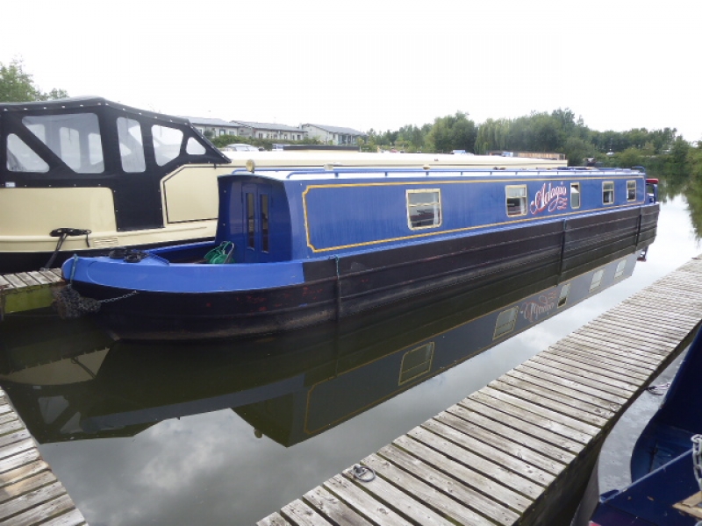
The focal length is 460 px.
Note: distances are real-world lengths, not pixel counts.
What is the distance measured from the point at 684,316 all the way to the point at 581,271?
4830 mm

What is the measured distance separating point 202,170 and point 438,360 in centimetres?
503

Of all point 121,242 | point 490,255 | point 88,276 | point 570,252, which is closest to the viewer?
point 88,276

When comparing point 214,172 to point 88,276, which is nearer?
point 88,276

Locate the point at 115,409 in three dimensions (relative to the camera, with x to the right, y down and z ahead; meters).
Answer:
(-2.43, 1.52, 4.71)

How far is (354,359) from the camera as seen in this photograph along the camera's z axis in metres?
5.81

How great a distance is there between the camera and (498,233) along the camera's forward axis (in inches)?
337

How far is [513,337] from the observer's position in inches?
261

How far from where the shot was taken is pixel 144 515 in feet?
10.9

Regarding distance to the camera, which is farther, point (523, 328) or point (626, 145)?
point (626, 145)

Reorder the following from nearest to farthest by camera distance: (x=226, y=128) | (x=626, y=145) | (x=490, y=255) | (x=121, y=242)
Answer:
(x=121, y=242)
(x=490, y=255)
(x=226, y=128)
(x=626, y=145)

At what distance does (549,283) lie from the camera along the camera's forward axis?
360 inches

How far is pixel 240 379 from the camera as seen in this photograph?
5.24 meters

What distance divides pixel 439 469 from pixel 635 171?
14.5 m

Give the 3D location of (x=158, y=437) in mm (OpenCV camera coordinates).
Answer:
(-1795, 1623, 4246)

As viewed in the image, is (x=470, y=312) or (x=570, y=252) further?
(x=570, y=252)

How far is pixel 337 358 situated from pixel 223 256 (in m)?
2.17

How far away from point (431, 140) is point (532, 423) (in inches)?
2076

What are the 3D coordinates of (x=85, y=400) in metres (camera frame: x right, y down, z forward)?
(-2.82, 1.46, 4.85)

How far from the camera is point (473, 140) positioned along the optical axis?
51656 millimetres

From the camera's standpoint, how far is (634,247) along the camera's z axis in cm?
1297

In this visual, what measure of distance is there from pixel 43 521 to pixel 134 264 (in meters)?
3.29

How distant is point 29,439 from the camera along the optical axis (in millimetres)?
3086
